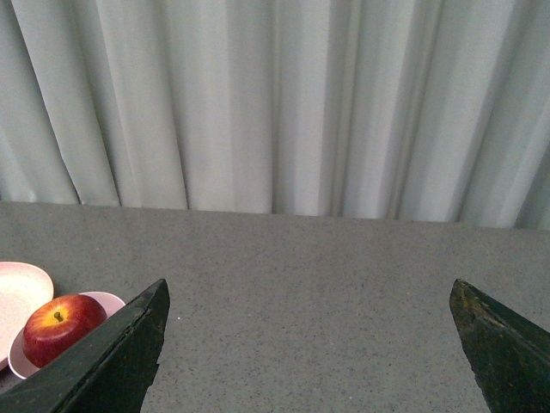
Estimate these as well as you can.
(1) Measure how far the surface at (108, 74) and the surface at (118, 261) are from each other. Use a full sentence.
Solution: As the crow flies, the surface at (108, 74) to the surface at (118, 261) is 0.319 metres.
(2) Checking: how far is the surface at (407, 346) from my camera right now? Use a full sentence.
Solution: In camera coordinates, the surface at (407, 346) has a depth of 0.424 metres.
(3) I want to know how far the surface at (442, 21) is from the surface at (83, 370). Use a full sentence.
Solution: The distance from the surface at (442, 21) to the surface at (83, 370) is 0.654 metres.
(4) Who is nearer to the camera, the surface at (272, 322) or the surface at (108, 74)? Use a full sentence.
Solution: Comparing the surface at (272, 322) and the surface at (108, 74), the smaller distance from the camera belongs to the surface at (272, 322).
(5) Find how much deeper the surface at (58, 170) is than the surface at (83, 370) in this image. Use a full sentence.
Solution: The surface at (58, 170) sits deeper in the scene than the surface at (83, 370), by 0.614 metres.
